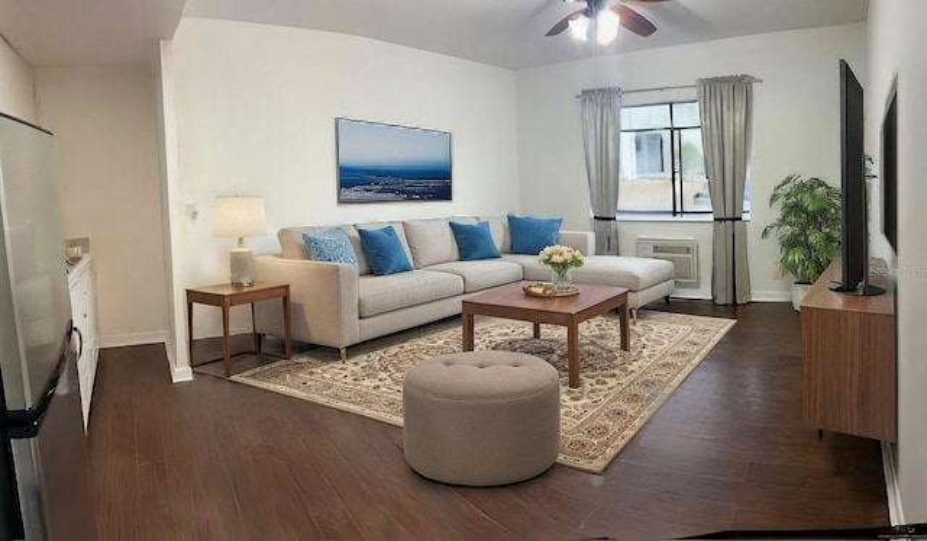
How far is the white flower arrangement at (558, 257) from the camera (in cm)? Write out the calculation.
Opposite edges: (538, 254), (584, 263)
Real size ≈ 31.5 cm
Size in pixels = √((584 - 538)² + (263 - 254)²) = 47 px
Focal length ≈ 680 px
Distance from the camera = focal length × real size / size in pixels = 680 × 31.5 / 47 = 455.7 cm
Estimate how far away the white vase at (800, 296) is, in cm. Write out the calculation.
Opposite edges: (808, 283), (794, 310)
Real size ≈ 26.8 cm
Size in pixels = √((808 - 794)² + (310 - 283)²) = 30 px
Distance from the camera = focal length × real size / size in pixels = 680 × 26.8 / 30 = 607.5 cm
